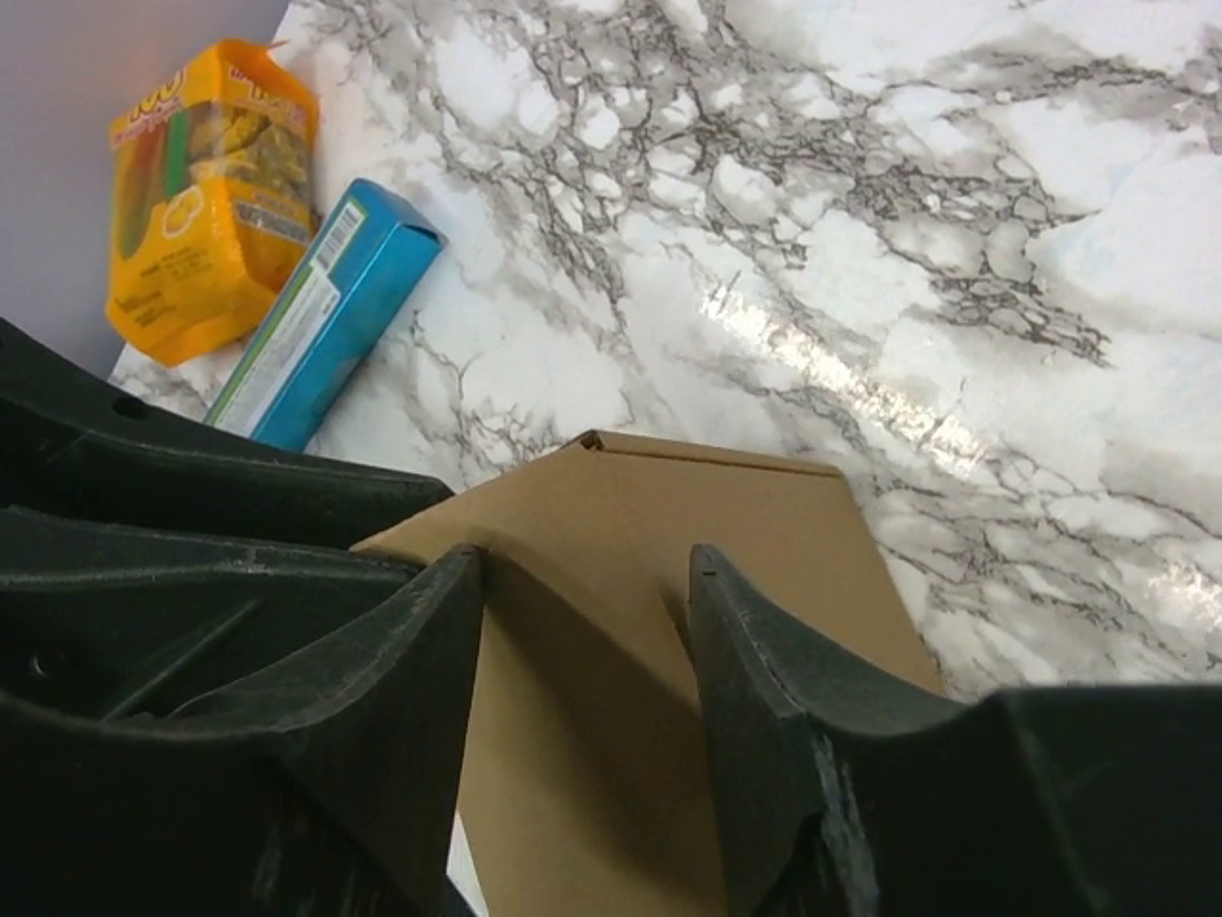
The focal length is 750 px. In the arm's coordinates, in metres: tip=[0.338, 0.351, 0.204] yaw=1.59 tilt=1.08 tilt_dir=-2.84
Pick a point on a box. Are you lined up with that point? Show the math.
Box: pixel (375, 247)
Where the gripper would land, going straight down: (585, 561)
Gap right in the image: about -0.212 m
Gap up in the image: about 0.170 m
Image right, in the arm's axes = (cos(yaw), sin(yaw)) = (cos(1.59), sin(1.59)) = (-0.019, 1.000)
Image up, in the arm's axes = (-sin(yaw), cos(yaw)) = (-1.000, -0.019)
Move = gap right * image right + gap up * image up = -0.212 * (-0.019, 1.000) + 0.170 * (-1.000, -0.019) = (-0.166, -0.215) m
New position = tip + move = (0.338, 0.351) + (-0.166, -0.215) = (0.172, 0.136) m
Length of the move = sqrt((-0.166)^2 + (-0.215)^2) = 0.272 m
Lined up (within 0.02 m)? 0.272 >= 0.02, so no
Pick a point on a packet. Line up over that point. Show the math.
Packet: pixel (210, 224)
Where the gripper would land, going straight down: (585, 561)
Gap right in the image: about -0.309 m
Gap up in the image: about 0.193 m
Image right, in the arm's axes = (cos(yaw), sin(yaw)) = (cos(1.59), sin(1.59)) = (-0.019, 1.000)
Image up, in the arm's axes = (-sin(yaw), cos(yaw)) = (-1.000, -0.019)
Move = gap right * image right + gap up * image up = -0.309 * (-0.019, 1.000) + 0.193 * (-1.000, -0.019) = (-0.187, -0.313) m
New position = tip + move = (0.338, 0.351) + (-0.187, -0.313) = (0.151, 0.038) m
Length of the move = sqrt((-0.187)^2 + (-0.313)^2) = 0.365 m
Already lined up (within 0.02 m)? 0.365 >= 0.02, so no
